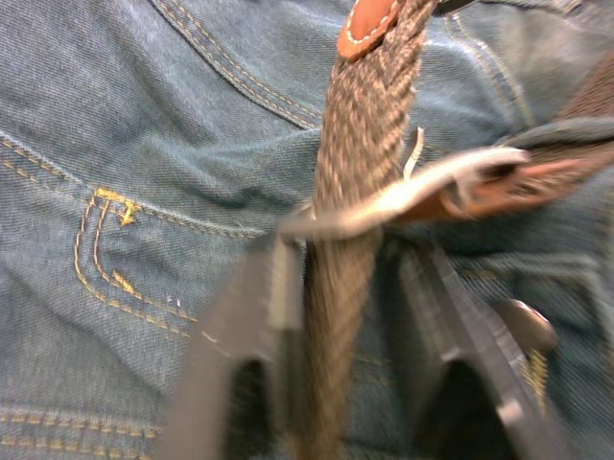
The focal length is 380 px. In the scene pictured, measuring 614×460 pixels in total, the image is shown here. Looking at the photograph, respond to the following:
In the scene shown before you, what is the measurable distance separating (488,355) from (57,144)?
15.1 centimetres

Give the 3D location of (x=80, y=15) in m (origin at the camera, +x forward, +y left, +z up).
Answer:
(0.148, 0.090, 0.085)

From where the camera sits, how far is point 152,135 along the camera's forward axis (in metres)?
0.146

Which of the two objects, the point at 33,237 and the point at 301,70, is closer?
the point at 33,237

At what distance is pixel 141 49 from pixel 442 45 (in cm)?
14.0

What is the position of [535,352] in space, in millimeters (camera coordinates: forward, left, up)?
(82, -51, -27)

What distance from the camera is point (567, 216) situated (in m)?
0.077

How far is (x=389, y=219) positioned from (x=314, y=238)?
0.57 inches

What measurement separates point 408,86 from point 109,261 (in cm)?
9.7

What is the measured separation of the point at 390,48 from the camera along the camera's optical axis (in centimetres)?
7.2

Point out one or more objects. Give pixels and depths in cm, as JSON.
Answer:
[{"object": "braided belt", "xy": [357, 172], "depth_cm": 7.1}]

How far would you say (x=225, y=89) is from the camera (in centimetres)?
16.0

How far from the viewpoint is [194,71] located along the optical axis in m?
0.159

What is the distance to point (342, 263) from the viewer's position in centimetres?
6.8

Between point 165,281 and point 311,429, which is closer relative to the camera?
point 311,429

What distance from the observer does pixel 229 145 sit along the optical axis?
14.7cm

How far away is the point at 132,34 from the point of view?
15.5 centimetres

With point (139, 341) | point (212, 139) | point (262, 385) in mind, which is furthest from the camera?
point (212, 139)
